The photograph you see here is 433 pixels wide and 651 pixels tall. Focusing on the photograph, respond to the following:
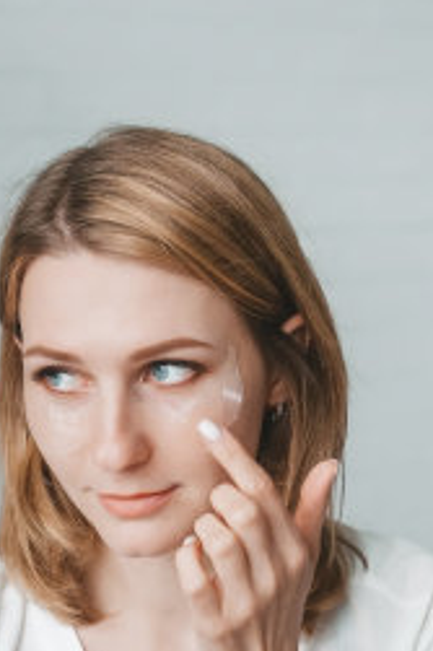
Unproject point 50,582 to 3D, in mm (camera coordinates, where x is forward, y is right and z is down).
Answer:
(1196, -152, 235)

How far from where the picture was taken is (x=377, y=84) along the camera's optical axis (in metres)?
2.10

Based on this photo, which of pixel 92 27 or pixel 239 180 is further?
pixel 92 27

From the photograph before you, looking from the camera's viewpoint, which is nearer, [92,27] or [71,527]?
[71,527]

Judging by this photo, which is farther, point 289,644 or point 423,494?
point 423,494

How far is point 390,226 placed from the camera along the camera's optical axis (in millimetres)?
2137

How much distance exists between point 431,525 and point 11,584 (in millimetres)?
1180

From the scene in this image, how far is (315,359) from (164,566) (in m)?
0.23

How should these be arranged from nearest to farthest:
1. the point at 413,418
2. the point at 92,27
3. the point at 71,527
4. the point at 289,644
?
the point at 289,644 < the point at 71,527 < the point at 92,27 < the point at 413,418

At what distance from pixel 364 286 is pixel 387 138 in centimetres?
24

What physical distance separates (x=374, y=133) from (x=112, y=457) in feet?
4.10

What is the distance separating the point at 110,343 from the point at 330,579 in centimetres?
38

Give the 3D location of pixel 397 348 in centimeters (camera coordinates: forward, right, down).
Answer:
(217, 30, 4)

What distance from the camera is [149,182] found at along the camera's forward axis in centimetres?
103

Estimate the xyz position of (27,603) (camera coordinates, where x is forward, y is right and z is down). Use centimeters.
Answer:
(122, -18, 26)

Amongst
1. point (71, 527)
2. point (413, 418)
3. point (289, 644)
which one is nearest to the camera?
point (289, 644)

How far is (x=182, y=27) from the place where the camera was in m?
1.91

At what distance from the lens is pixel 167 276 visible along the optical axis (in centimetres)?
100

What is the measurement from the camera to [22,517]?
120 cm

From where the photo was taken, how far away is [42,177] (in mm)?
1114

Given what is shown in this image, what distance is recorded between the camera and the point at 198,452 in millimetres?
1007

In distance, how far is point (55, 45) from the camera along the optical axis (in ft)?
5.95

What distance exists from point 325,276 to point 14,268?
3.43ft
